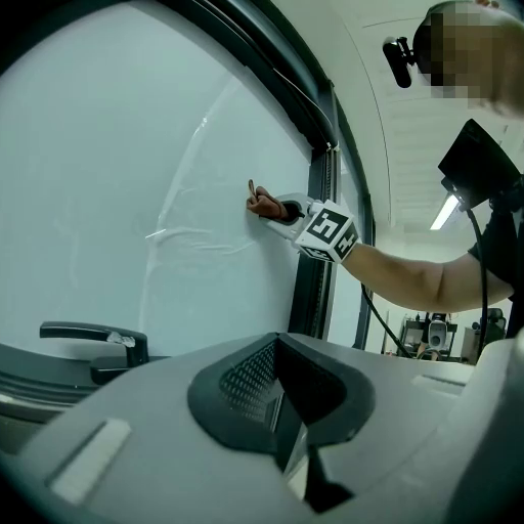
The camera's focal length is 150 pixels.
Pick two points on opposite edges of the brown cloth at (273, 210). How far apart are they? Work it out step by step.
Real size ≈ 9.3 cm
Opposite edges: (251, 195), (287, 219)
Size in the image = √((287 − 251)² + (219 − 195)²) = 43 px
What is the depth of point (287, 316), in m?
0.454
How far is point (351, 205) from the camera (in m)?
1.263
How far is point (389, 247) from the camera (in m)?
2.748
